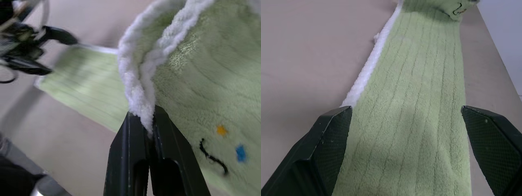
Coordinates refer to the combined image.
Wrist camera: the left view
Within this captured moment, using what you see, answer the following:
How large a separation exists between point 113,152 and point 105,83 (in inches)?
7.69

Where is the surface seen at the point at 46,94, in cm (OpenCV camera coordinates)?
(-15.7, -0.6, 30.6)

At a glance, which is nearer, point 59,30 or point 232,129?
point 232,129

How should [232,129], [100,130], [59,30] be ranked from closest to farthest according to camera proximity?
1. [232,129]
2. [100,130]
3. [59,30]

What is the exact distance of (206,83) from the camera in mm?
109

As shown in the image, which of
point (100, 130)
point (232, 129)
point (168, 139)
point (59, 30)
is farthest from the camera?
point (59, 30)

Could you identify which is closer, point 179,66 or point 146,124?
point 146,124

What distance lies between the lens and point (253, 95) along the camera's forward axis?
103 millimetres

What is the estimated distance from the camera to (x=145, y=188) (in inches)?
2.42

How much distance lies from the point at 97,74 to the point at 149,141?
0.217 meters

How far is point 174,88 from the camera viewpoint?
0.345ft

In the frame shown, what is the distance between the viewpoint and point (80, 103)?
0.835 feet

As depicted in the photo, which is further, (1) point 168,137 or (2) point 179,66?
(2) point 179,66

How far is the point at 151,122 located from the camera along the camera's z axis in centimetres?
7.1

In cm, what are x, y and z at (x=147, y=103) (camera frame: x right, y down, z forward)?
(0.9, 0.3, 7.4)

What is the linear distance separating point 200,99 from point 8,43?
289 millimetres

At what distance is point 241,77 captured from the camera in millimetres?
110

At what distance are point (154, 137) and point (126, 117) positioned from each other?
0.015 m

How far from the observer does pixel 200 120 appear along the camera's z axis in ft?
0.342

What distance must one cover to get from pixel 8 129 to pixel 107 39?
258 mm

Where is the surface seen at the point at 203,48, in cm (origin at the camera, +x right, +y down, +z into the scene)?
(5.0, -3.3, 10.8)

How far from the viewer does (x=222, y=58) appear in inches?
4.47
